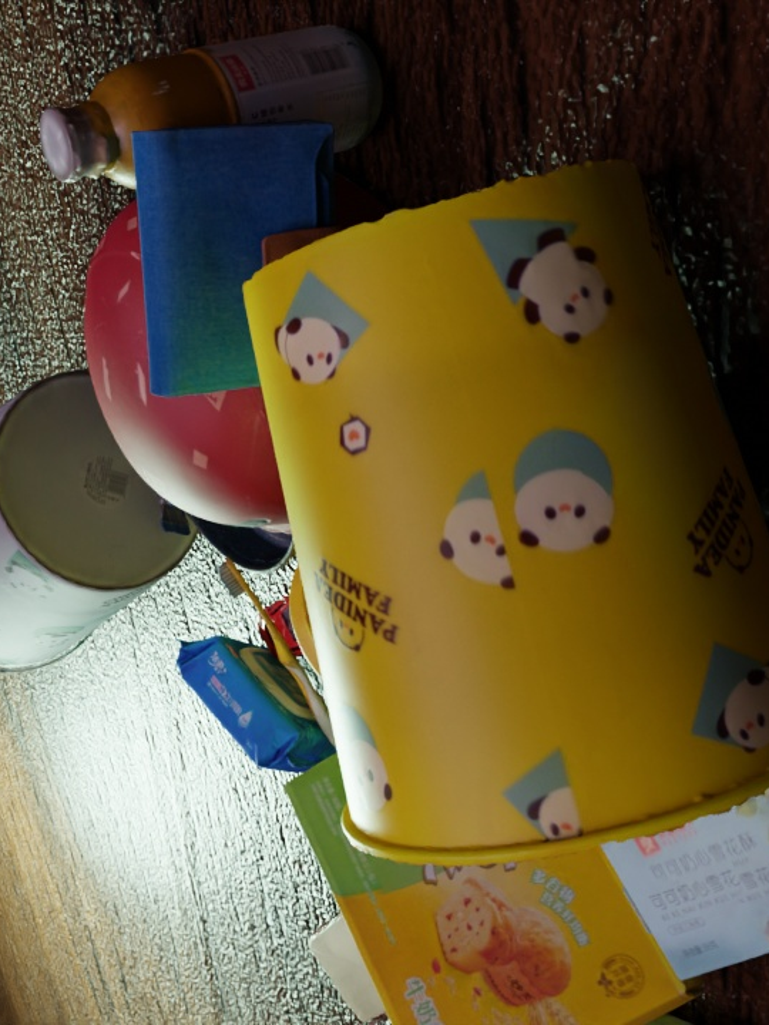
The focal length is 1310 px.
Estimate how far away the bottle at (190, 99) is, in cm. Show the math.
Edges: (39, 140), (382, 82)
Real size: about 18.4 cm
Apparent size = sqrt((382 - 39)^2 + (140 - 82)^2) = 348 px
Distance = focal length * real size / apparent size = 1310 * 18.4 / 348 = 69.3 cm
